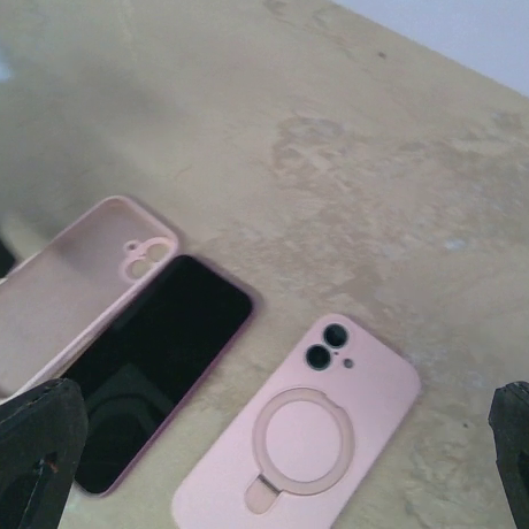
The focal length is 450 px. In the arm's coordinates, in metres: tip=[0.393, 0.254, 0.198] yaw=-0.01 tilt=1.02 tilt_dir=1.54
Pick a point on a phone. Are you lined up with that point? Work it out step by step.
Phone: pixel (160, 347)
Where the gripper would land if it went straight down: (276, 482)
Offset right in the picture ~ -0.074 m
Offset up in the picture ~ 0.075 m
Picture right, in the arm's axes = (cos(yaw), sin(yaw)) = (cos(-0.01), sin(-0.01)) = (1.000, -0.010)
Picture up, in the arm's axes = (-sin(yaw), cos(yaw)) = (0.010, 1.000)
Move = offset right * picture right + offset up * picture up = -0.074 * (1.000, -0.010) + 0.075 * (0.010, 1.000) = (-0.073, 0.076) m
Target = tip + move = (0.393, 0.254) + (-0.073, 0.076) = (0.320, 0.330) m
Distance to move = sqrt((-0.073)**2 + 0.076**2) = 0.105 m
Lined up (within 0.02 m)? 0.105 >= 0.02, so no
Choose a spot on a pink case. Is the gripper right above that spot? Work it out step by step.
Pink case: pixel (29, 327)
Where the gripper would land if it went straight down: (276, 482)
Offset right in the picture ~ -0.165 m
Offset up in the picture ~ 0.090 m
Picture right, in the arm's axes = (cos(yaw), sin(yaw)) = (cos(-0.01), sin(-0.01)) = (1.000, -0.010)
Picture up, in the arm's axes = (-sin(yaw), cos(yaw)) = (0.010, 1.000)
Move = offset right * picture right + offset up * picture up = -0.165 * (1.000, -0.010) + 0.090 * (0.010, 1.000) = (-0.164, 0.092) m
Target = tip + move = (0.393, 0.254) + (-0.164, 0.092) = (0.229, 0.346) m
Distance to move = sqrt((-0.164)**2 + 0.092**2) = 0.188 m
Lined up (within 0.02 m)? 0.188 >= 0.02, so no
